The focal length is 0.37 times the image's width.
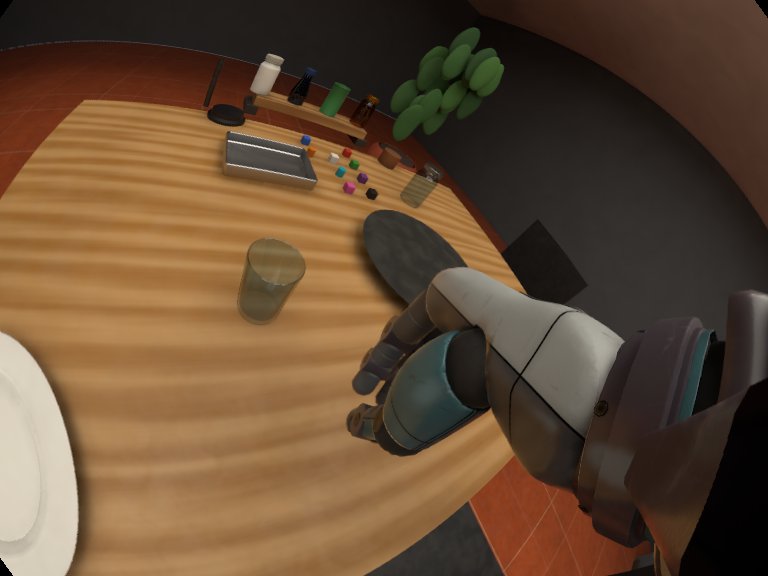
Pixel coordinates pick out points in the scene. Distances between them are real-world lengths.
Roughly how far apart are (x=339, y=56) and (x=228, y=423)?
240.79 inches

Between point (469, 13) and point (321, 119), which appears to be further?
point (469, 13)

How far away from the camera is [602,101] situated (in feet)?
8.632

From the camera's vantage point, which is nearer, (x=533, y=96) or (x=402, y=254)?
(x=402, y=254)

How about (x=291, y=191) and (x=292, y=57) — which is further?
(x=292, y=57)

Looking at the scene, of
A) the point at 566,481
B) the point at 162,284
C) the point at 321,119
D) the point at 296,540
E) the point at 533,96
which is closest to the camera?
the point at 566,481

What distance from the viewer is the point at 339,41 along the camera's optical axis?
387.7 cm

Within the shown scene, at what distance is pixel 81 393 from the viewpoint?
5.65 inches

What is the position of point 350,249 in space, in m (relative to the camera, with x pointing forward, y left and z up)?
(0.516, 0.062, 0.071)

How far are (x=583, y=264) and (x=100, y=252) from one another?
167.90 inches

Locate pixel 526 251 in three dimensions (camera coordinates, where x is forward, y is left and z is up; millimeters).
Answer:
(1256, -696, 178)

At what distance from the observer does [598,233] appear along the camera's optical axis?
2991 millimetres

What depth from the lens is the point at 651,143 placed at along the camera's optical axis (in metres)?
2.208

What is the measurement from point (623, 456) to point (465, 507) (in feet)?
2.560

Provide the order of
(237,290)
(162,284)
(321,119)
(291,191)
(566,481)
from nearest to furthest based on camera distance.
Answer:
(566,481) < (162,284) < (237,290) < (291,191) < (321,119)

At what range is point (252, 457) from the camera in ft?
0.730

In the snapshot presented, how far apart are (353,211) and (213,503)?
0.576 metres

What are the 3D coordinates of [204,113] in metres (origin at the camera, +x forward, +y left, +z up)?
(0.528, 0.462, 0.449)

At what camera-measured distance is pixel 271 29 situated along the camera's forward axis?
3185 mm

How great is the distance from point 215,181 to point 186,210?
0.101 m

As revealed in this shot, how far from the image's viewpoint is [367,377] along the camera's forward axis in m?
0.203

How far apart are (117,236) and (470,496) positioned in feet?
1.993

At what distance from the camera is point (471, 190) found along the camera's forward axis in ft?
14.910
